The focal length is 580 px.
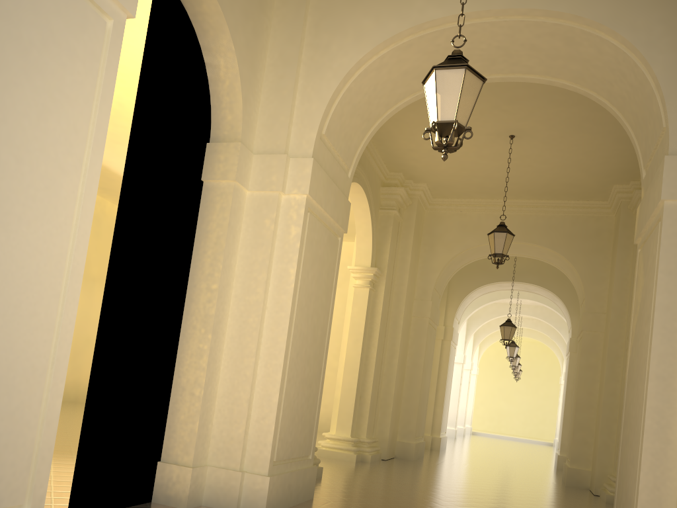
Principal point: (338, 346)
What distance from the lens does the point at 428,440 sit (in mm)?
18537

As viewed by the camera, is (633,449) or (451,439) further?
(451,439)

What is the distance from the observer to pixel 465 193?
46.1 ft

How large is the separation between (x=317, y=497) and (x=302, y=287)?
9.43ft

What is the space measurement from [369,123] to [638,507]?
5500 millimetres

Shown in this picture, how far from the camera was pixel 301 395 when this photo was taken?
22.9 ft

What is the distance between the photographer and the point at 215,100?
6470 mm

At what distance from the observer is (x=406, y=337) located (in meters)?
14.3

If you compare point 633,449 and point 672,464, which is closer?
point 672,464

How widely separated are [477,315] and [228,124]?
22.6 m

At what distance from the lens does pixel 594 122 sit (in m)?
9.97

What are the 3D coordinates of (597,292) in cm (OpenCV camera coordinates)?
(601, -124, 1340)

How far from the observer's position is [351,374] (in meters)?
12.8

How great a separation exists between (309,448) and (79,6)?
17.6ft

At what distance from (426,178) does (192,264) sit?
844cm

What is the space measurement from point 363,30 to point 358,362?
7.37 m

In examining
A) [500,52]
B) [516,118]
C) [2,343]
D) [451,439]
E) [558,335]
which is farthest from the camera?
[558,335]

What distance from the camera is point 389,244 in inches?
521

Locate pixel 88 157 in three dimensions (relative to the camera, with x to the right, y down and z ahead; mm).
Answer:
(-1486, -1123, 3447)

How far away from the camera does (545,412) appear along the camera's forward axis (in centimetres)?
3842

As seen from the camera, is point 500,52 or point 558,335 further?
point 558,335

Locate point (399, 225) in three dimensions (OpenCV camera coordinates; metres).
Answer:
(1.46, -2.89, 13.82)

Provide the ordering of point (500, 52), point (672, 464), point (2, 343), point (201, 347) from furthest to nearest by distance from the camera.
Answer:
point (500, 52) > point (201, 347) > point (672, 464) > point (2, 343)
